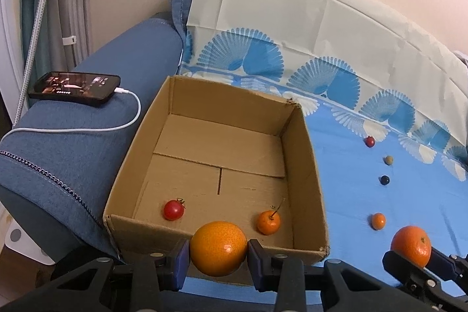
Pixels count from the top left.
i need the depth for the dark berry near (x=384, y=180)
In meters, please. Looks like 0.562 meters.
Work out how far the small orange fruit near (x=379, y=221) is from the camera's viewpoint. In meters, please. Maybe 0.453 meters.
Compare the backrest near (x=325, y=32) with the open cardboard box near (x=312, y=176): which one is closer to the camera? The open cardboard box is closer to the camera.
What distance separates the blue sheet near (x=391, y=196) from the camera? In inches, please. About 21.3 inches from the camera.
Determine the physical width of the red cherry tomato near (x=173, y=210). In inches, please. Best guess: 1.3 inches.
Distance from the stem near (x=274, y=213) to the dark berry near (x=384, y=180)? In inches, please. Close to 16.5 inches.
